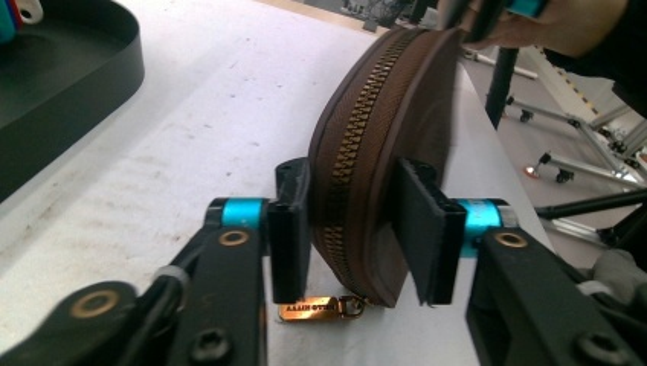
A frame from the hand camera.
pixel of the brassy-looking zipper: (x=345, y=145)
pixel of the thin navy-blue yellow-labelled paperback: Not in this picture
which farther point (x=266, y=80) vs point (x=550, y=102): point (x=550, y=102)
